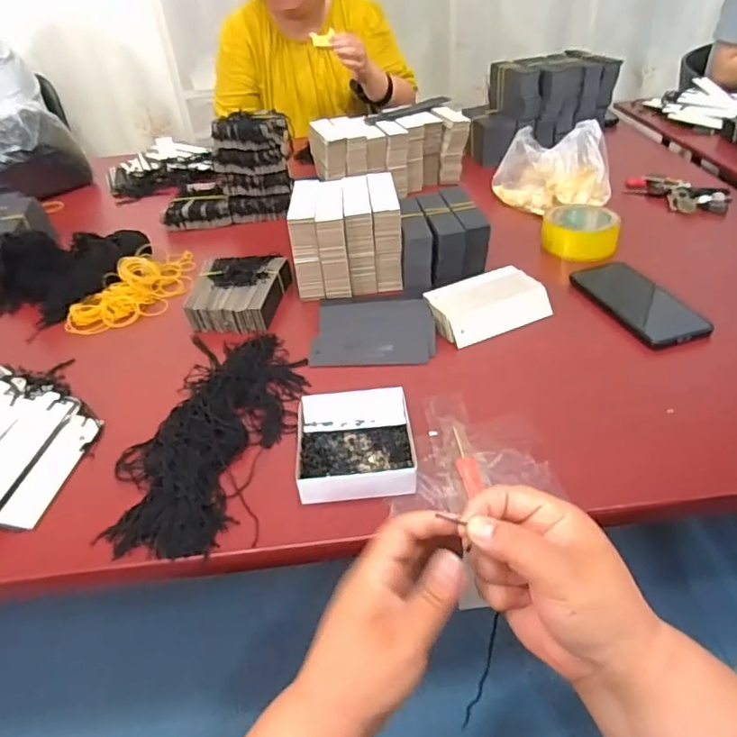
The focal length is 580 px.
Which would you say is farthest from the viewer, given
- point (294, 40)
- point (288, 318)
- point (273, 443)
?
point (294, 40)

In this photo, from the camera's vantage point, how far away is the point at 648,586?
3.911 ft

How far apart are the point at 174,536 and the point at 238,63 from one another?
1325 mm

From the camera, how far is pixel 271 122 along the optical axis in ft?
2.83

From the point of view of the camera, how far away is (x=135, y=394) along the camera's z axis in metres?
0.61

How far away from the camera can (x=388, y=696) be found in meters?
0.31

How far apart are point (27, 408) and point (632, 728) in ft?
1.79

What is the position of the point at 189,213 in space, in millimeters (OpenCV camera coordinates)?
(-285, -248, 918)

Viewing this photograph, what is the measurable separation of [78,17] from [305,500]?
6.039 ft

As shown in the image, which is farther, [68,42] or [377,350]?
[68,42]

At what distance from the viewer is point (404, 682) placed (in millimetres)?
309

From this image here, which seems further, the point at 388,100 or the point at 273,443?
the point at 388,100

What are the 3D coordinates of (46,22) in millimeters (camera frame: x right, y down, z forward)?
(-942, -1010, 1685)

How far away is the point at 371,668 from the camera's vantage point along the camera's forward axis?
12.37 inches

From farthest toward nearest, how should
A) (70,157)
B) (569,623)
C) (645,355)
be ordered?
(70,157)
(645,355)
(569,623)

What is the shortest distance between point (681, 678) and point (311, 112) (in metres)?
1.46

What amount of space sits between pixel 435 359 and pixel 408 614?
33.4cm

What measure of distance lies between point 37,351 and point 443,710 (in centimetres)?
84.9

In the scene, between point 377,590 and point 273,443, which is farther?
point 273,443

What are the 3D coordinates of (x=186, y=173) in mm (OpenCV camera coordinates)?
(-350, -374, 1104)

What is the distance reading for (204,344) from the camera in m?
0.67

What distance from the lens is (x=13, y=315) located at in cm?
76.4

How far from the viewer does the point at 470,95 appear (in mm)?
1891
